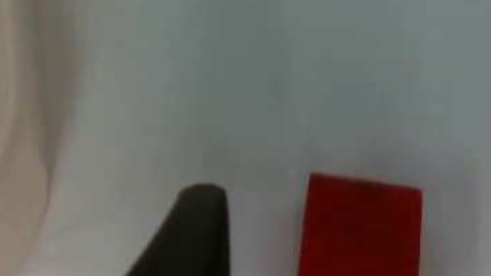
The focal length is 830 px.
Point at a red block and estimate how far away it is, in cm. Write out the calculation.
Position in the image: (363, 226)
Endpoints: (303, 236), (419, 251)
Size in the image = √((419 − 303)² + (251 − 236)²) = 117 px
Actual size ≈ 4.9 cm
Distance = focal length × actual size / size in the image = 830 × 4.9 / 117 = 34.8 cm
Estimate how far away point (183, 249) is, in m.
0.094
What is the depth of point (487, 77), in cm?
44.6
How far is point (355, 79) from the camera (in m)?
0.445
